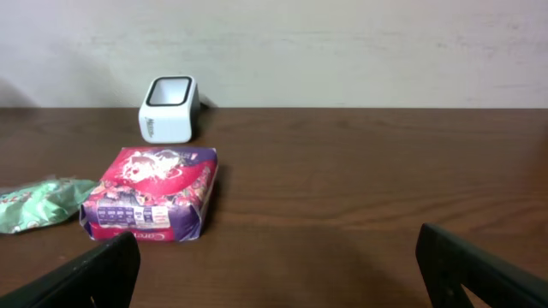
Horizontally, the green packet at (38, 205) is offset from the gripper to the left.
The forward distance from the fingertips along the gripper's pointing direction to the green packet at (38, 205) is seven inches.
